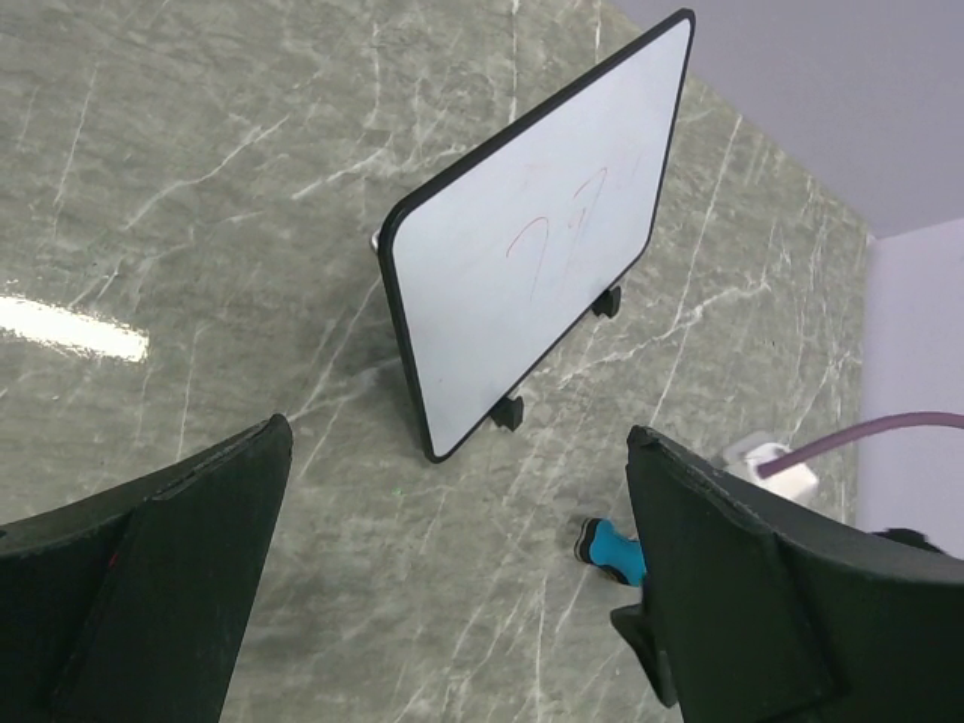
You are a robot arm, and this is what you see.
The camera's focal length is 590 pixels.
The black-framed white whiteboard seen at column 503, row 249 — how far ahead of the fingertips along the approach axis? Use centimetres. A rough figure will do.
19cm.
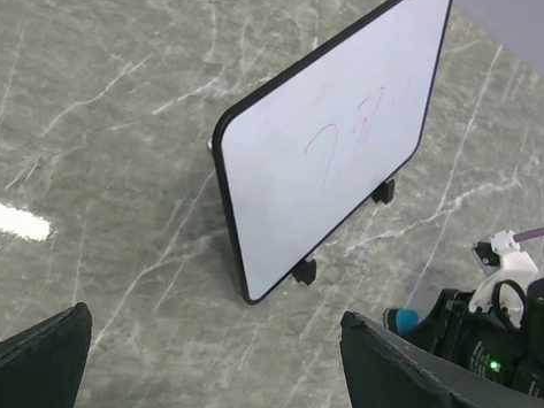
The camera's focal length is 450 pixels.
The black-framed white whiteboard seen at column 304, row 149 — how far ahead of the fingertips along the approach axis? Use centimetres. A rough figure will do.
22cm.
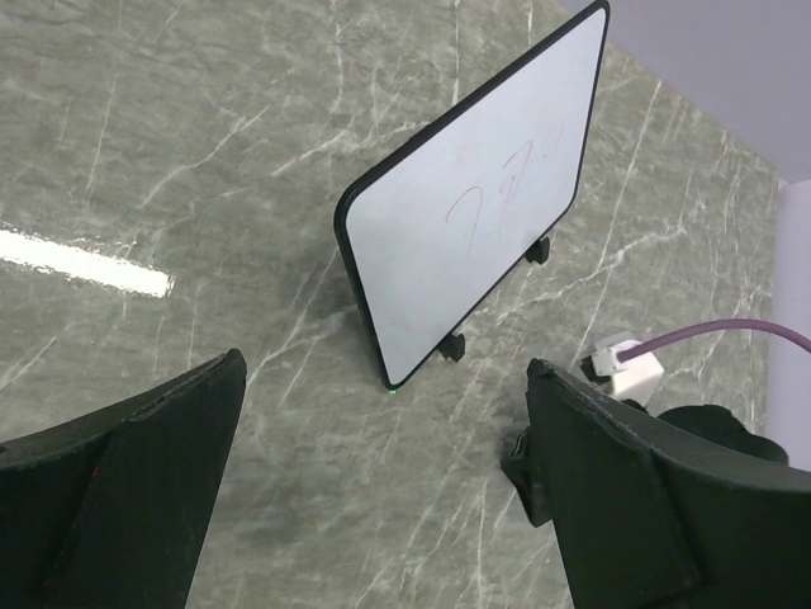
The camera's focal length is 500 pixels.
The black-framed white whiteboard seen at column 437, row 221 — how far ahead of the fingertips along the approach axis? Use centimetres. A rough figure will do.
19cm.
